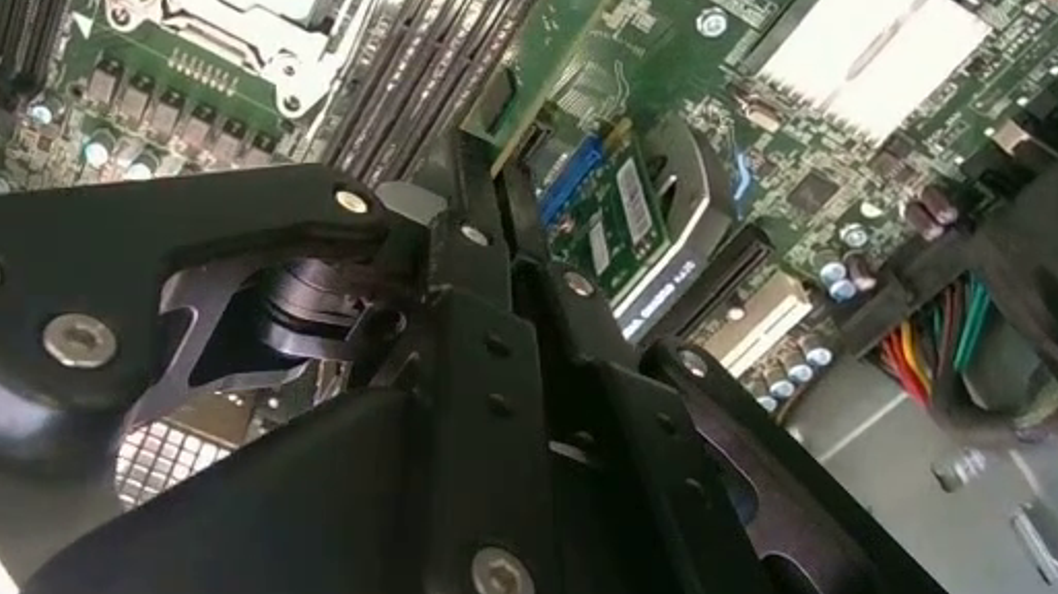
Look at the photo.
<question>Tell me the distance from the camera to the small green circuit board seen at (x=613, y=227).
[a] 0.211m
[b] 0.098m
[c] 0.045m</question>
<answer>[a]</answer>
